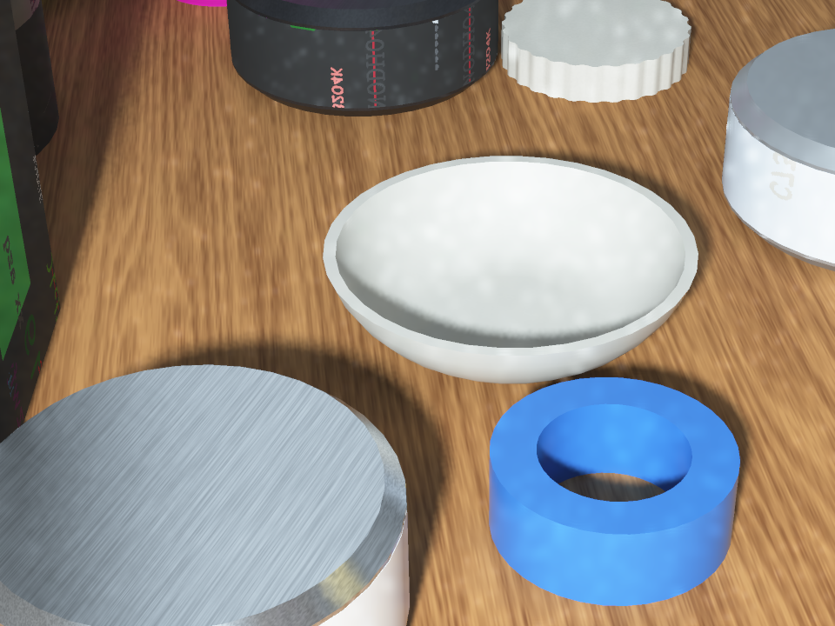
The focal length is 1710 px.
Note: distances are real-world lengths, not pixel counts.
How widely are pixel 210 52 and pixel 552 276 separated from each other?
17.5cm

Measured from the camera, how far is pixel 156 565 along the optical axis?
304 mm

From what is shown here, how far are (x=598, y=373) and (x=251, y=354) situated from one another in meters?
0.084

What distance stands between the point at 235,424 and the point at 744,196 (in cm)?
17.5

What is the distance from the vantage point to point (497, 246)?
0.444 metres

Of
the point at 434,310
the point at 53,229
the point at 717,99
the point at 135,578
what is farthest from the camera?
the point at 717,99

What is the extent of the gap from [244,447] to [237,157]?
0.598 feet

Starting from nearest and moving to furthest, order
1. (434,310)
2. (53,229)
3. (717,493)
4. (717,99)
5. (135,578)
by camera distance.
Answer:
(135,578) < (717,493) < (434,310) < (53,229) < (717,99)

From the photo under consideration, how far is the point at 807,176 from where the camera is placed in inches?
16.88

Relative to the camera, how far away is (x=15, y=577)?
302 mm

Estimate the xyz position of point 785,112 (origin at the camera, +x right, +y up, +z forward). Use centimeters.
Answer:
(9.5, 5.2, 44.0)

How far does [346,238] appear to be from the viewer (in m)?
0.420

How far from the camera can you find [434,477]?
0.377m

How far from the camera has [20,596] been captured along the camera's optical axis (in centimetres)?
29.8

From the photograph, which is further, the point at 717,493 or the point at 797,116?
the point at 797,116

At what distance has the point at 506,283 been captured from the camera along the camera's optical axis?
433mm

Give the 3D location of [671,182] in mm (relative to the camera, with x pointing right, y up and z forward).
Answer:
(72, 37, 482)

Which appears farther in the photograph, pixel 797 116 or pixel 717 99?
pixel 717 99

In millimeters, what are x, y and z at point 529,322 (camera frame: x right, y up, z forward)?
(27, -2, 418)

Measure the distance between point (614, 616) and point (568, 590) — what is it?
10 mm

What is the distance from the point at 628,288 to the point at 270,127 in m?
0.140

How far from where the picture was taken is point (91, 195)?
0.481m
